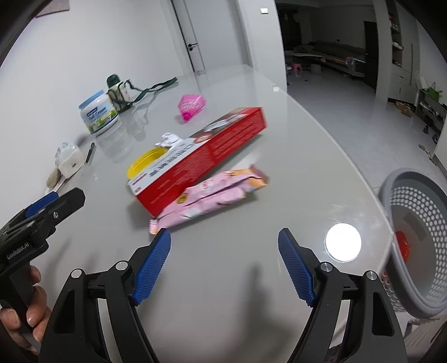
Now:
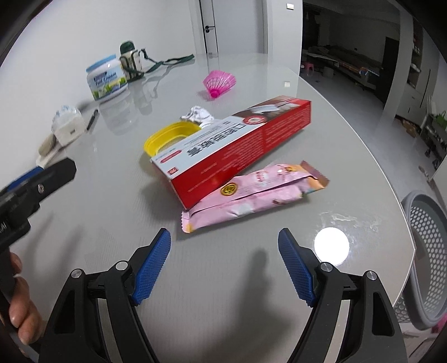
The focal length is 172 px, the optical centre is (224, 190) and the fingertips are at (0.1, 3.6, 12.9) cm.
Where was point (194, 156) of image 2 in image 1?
[152, 176]
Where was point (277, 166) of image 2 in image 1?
[222, 173]
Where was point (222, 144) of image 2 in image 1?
[172, 164]
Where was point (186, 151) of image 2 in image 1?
[149, 173]
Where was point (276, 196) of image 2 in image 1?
[219, 199]
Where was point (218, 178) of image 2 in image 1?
[175, 191]
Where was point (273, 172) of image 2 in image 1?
[217, 179]
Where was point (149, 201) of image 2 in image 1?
[132, 215]
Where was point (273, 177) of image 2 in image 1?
[217, 183]
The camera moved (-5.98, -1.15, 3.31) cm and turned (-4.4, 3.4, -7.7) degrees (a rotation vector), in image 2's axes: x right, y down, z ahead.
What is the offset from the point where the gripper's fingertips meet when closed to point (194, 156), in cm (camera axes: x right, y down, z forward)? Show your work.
In image 1: (152, 176)
Lens distortion: too large to triangulate
Depth by eye ≈ 13.6 cm
Right of the camera = (x − centre x) × depth ÷ focal length = (194 − 224) × 13.6 ÷ 172 = -2.4 cm
Down from the camera = (y − centre y) × depth ÷ focal length = (156 − 190) × 13.6 ÷ 172 = -2.7 cm
From the fingertips = (right, down, depth) − fingertips = (-2.4, -2.7, 13.6) − (0.1, 3.6, 12.9) = (-2.5, -6.3, 0.7) cm
Is that point where the fingertips would close? no
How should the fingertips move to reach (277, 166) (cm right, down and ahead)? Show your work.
In image 1: (222, 173)
Lens distortion: small
With the camera's turn undone = (222, 173) rotated by (4.4, -3.4, 7.7) degrees = (215, 159)
Shift in x = 215 − 277 = -62 px
Pixels from centre = 215 − 224 = -9 px
Depth = (focal length × move right − pixels from centre × move ahead) ÷ shift = (172 × (-5.98) − (-9) × 3.31) ÷ (-62) = (-1028.56 − (-29.79)) ÷ (-62) = -998.77 ÷ (-62) = 16.1 cm
Right of the camera ≈ 5.2 cm
Down from the camera ≈ -2.4 cm
From the fingertips = (right, down, depth) − fingertips = (5.2, -2.4, 16.1) − (0.1, 3.6, 12.9) = (5.1, -6.0, 3.2) cm
Is that point where the fingertips would close? no
